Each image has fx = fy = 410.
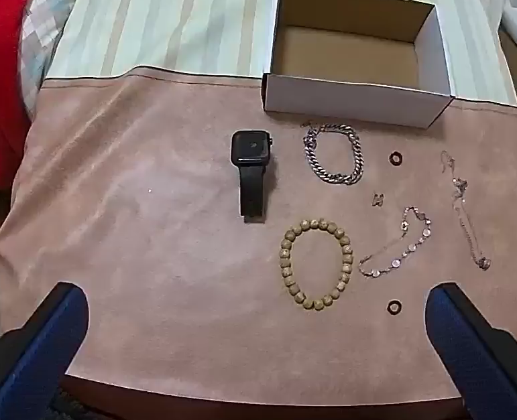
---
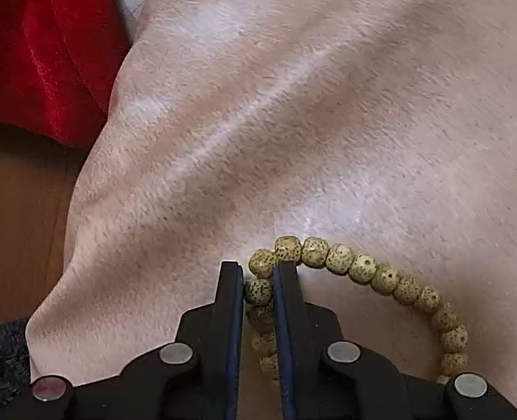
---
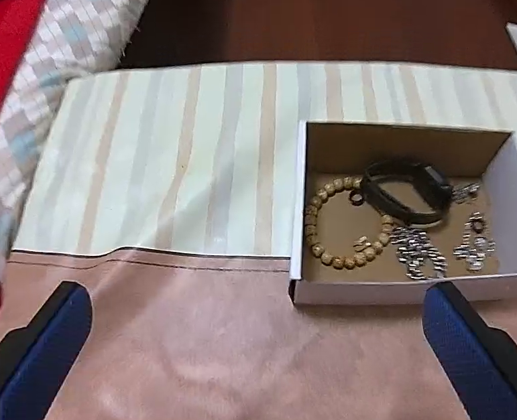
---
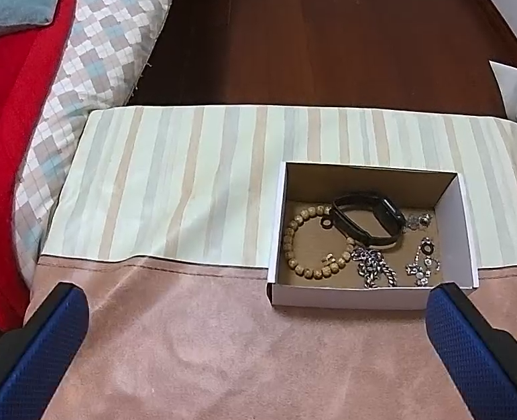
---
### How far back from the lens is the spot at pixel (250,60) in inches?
46.4

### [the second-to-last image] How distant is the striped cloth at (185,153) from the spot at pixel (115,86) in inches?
5.0

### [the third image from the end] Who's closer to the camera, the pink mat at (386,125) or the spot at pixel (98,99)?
pink mat at (386,125)

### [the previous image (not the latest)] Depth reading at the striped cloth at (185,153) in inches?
14.7

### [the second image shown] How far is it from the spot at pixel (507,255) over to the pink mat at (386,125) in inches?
2.5

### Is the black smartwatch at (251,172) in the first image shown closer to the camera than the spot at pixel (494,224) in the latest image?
yep

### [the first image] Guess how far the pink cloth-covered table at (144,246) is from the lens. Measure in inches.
14.7

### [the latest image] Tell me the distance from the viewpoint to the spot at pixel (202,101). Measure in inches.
43.5

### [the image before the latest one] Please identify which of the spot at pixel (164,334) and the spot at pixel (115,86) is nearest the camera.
spot at pixel (164,334)

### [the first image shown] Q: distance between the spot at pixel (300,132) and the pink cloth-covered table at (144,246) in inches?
7.4

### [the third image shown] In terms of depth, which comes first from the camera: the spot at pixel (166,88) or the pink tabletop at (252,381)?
pink tabletop at (252,381)

